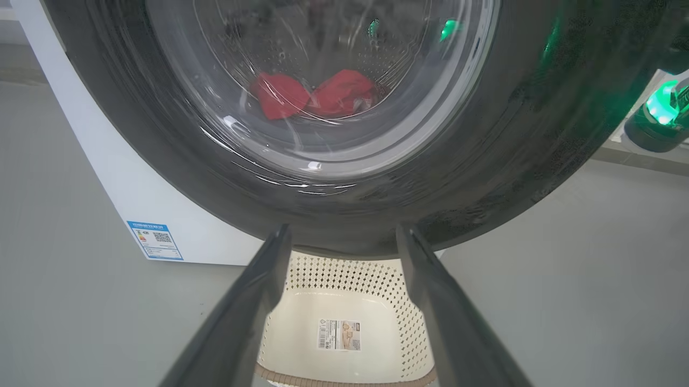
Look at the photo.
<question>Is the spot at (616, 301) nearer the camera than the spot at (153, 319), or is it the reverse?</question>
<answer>The spot at (153, 319)</answer>
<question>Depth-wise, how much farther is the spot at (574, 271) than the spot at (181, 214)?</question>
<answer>Approx. 329mm</answer>
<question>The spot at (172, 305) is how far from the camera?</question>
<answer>Approx. 451mm</answer>
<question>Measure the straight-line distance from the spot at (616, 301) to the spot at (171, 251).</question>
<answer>Approx. 1111mm</answer>
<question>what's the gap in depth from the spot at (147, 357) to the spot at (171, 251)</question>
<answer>Approx. 86mm</answer>
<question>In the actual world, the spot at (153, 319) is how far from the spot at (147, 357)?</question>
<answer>Approx. 61mm</answer>
